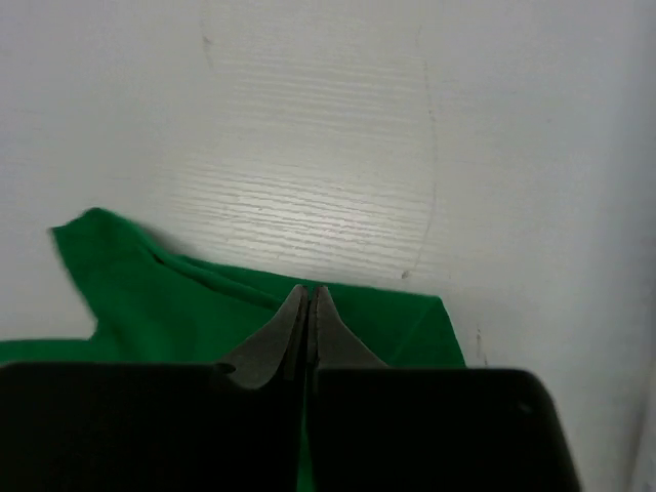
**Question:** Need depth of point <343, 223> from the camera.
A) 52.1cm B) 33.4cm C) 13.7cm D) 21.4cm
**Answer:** D

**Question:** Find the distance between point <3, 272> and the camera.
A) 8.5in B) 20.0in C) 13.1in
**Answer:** A

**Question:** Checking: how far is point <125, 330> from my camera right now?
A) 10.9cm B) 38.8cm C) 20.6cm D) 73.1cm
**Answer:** C

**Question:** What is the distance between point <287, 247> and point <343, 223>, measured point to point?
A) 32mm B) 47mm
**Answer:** A

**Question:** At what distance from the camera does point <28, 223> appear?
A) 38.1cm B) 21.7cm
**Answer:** B

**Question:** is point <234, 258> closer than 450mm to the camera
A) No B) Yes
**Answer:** B

